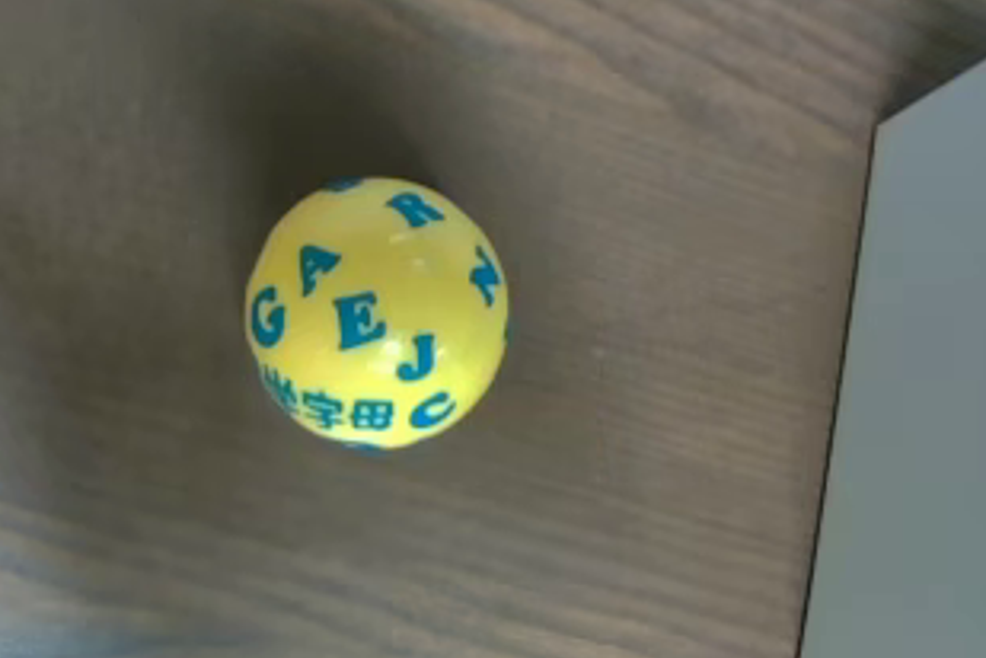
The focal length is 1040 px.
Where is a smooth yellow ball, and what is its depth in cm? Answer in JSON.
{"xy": [374, 298], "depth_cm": 23.0}
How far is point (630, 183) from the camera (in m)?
0.324
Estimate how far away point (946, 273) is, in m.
0.300
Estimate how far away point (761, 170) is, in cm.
33.7
